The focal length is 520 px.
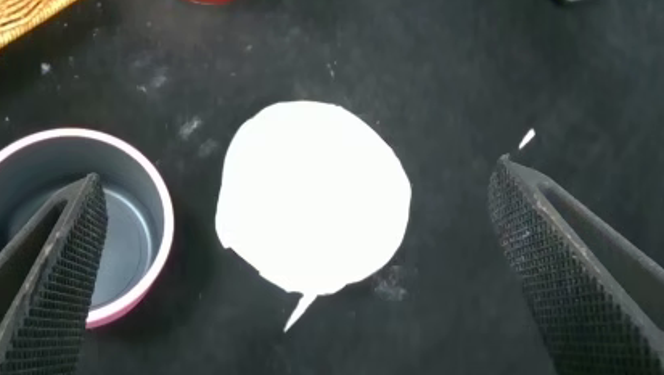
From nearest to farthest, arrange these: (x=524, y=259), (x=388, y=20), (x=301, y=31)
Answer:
(x=524, y=259) < (x=301, y=31) < (x=388, y=20)

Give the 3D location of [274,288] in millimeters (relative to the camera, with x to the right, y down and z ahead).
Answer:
(-32, 55, 281)

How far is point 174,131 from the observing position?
295 mm

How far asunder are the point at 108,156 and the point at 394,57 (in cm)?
21.7

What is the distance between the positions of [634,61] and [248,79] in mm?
324

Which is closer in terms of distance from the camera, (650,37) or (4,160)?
(4,160)

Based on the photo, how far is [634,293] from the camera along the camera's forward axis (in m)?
0.09

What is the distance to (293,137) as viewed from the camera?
28.4 centimetres

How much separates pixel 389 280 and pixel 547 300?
0.20 meters

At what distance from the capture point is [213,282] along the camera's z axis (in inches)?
10.63

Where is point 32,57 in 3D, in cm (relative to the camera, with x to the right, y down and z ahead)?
(-17.2, -7.6, 27.9)

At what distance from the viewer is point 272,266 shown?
10.76 inches

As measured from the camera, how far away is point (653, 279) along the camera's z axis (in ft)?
0.30

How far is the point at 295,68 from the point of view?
342mm

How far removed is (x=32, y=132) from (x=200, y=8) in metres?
0.13

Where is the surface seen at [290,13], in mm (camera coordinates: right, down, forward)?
(-30, -118, 356)

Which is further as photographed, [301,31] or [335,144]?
[301,31]

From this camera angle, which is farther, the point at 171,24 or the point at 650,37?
the point at 650,37

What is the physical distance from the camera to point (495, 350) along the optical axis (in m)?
0.32

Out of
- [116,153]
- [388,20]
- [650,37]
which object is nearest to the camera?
[116,153]

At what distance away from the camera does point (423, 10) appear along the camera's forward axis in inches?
15.81

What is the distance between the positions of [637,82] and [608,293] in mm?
423
